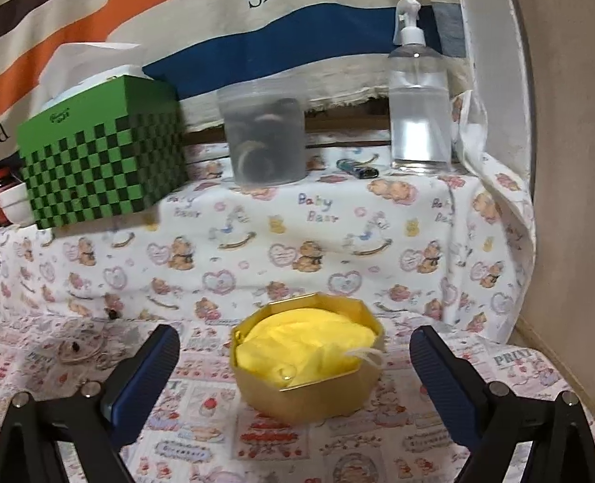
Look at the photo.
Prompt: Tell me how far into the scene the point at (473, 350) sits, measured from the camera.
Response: 9.3 in.

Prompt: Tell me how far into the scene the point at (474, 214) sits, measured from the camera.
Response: 10.2 in.

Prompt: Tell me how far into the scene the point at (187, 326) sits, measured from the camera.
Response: 11.8 in.

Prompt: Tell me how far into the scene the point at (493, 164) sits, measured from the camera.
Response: 10.9 in.

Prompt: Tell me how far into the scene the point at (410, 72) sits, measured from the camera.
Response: 10.3 in.

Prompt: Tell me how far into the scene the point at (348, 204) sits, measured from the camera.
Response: 10.3 in.

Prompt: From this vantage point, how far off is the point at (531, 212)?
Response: 9.3 in.

